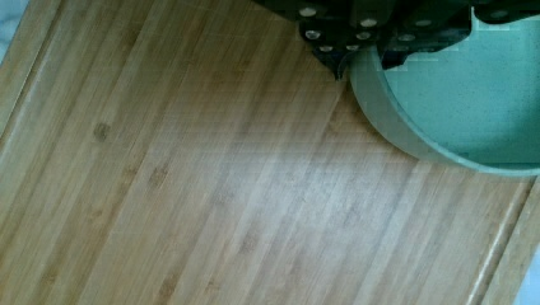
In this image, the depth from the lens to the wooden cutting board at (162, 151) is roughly 209 millimeters.
